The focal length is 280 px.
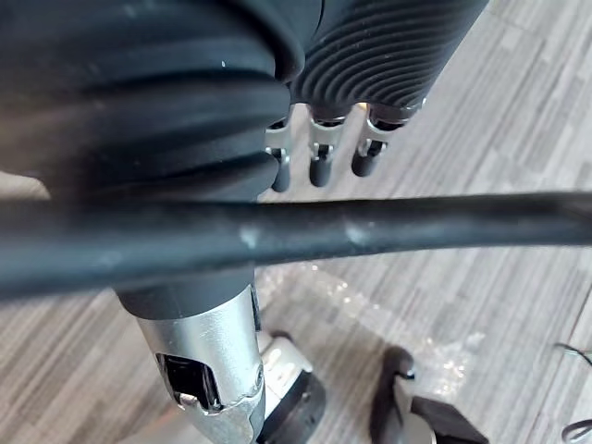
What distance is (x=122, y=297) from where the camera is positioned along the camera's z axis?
80 mm

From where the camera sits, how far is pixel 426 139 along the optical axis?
27.13 inches

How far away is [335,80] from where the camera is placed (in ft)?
0.277

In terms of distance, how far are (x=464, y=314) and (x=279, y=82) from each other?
752 mm

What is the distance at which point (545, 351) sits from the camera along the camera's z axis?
639 millimetres

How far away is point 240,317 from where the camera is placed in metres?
0.098

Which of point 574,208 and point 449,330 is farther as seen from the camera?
point 449,330

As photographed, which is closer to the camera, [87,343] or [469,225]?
[469,225]

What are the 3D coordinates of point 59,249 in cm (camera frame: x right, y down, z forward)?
(-6.4, 0.5, 7.7)

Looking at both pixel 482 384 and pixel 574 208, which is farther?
pixel 482 384

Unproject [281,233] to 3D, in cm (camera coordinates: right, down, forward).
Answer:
(-0.2, 0.0, 6.3)

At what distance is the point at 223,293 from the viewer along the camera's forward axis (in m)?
0.088

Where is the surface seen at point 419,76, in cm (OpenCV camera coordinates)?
(4.2, -5.0, 8.8)

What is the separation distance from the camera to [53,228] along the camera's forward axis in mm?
77

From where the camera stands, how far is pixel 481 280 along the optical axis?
665 mm

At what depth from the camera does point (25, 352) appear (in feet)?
1.923

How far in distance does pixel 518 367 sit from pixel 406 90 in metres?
0.813

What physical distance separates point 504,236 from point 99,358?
750mm

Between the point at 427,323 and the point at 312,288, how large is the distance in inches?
11.12

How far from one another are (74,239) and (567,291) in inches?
37.97

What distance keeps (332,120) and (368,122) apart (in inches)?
0.98
